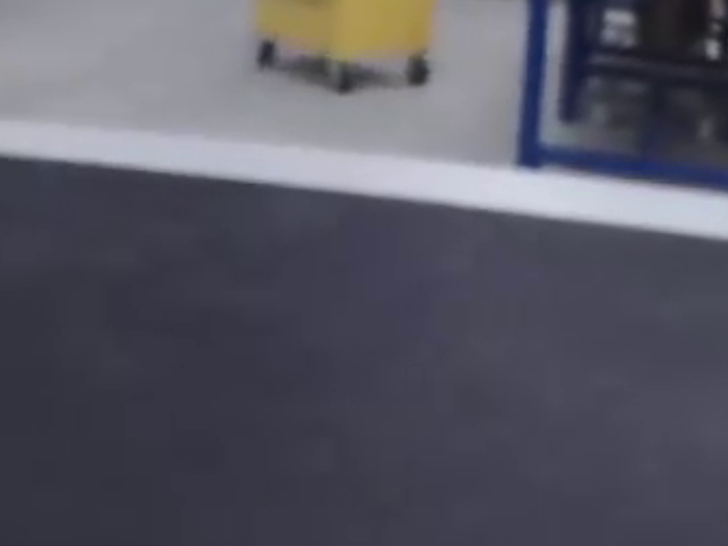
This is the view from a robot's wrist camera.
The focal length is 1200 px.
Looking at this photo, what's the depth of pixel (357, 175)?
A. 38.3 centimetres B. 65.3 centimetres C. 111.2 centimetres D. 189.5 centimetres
C. 111.2 centimetres
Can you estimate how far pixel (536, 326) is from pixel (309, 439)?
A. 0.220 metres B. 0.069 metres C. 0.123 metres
A. 0.220 metres
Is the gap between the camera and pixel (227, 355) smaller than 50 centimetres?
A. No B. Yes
A. No
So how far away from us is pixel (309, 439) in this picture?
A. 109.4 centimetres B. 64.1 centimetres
B. 64.1 centimetres
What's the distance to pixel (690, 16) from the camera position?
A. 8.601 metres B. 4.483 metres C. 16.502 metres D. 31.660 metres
B. 4.483 metres
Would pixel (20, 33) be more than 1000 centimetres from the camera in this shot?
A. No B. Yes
A. No
